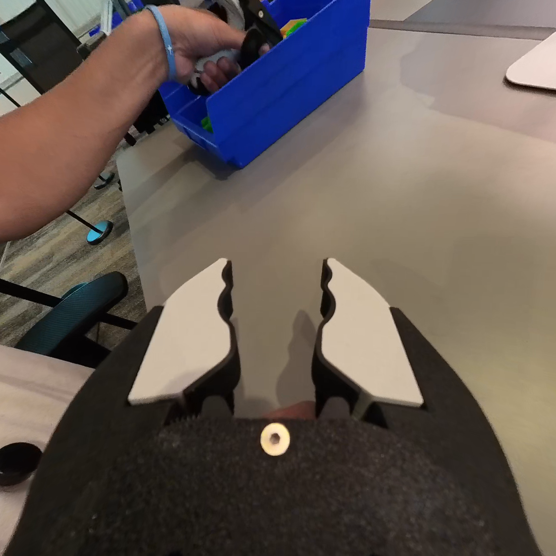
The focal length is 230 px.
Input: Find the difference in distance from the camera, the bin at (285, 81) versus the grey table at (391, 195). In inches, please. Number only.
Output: 2.7
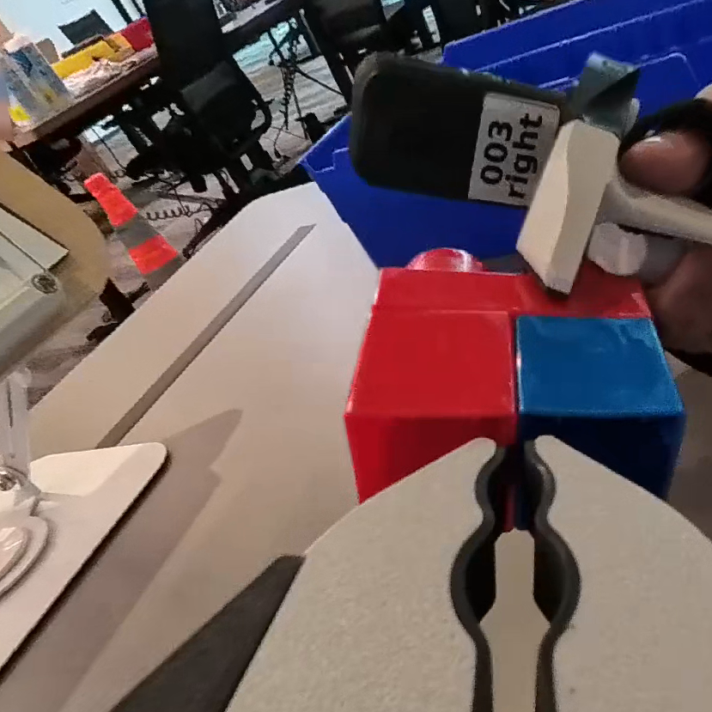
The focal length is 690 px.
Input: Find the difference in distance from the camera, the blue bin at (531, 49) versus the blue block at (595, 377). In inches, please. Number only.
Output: 19.4
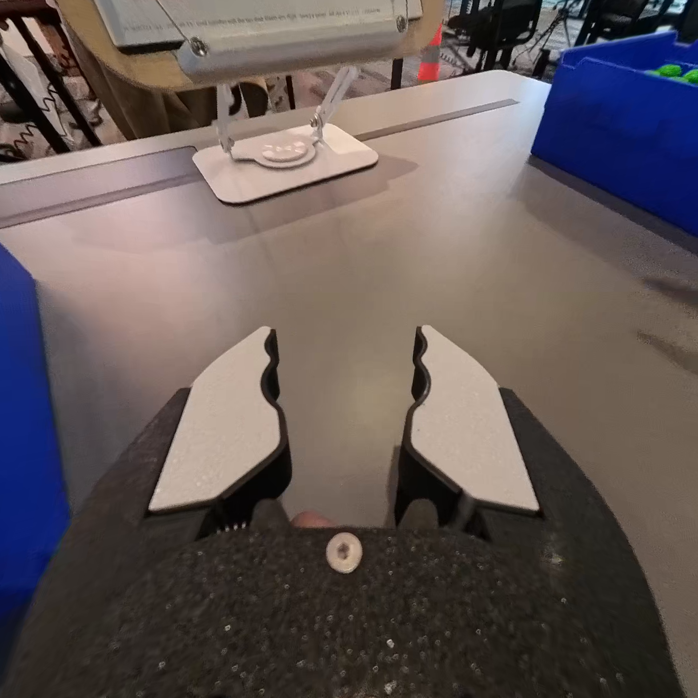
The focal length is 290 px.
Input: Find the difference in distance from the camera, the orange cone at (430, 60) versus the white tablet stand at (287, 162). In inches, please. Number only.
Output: 40.4
